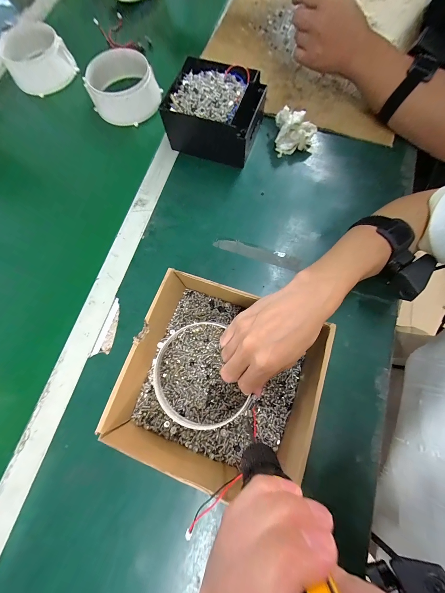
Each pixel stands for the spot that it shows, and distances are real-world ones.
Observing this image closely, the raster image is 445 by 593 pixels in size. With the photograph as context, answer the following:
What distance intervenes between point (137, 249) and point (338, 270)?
0.29m

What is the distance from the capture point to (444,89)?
34.3cm

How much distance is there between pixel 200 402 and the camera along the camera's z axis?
29.5cm

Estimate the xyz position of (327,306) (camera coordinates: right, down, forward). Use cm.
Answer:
(10.4, 1.0, 22.9)

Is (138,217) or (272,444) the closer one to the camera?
(272,444)

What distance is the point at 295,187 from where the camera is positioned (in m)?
0.39

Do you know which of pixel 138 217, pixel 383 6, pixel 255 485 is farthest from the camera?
pixel 383 6

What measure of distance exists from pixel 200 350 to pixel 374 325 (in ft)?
0.81

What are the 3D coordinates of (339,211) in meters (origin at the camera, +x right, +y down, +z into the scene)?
(0.190, -0.138, 0.375)

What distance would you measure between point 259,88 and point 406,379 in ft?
1.57

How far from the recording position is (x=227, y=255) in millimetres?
356

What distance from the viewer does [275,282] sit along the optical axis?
34.3cm

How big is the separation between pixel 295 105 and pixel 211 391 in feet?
1.78

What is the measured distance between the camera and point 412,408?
0.872 feet

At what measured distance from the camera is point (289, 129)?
1.247 ft

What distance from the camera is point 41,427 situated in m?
0.30

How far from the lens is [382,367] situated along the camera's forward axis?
0.31m

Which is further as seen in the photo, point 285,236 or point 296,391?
point 285,236

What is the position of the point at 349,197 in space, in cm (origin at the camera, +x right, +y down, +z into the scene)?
(21.0, -16.3, 38.2)

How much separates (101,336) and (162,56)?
878mm

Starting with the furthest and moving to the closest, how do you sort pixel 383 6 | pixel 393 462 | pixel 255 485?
pixel 383 6 → pixel 393 462 → pixel 255 485

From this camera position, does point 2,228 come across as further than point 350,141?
Yes

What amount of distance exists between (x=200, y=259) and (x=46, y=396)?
28.2 centimetres
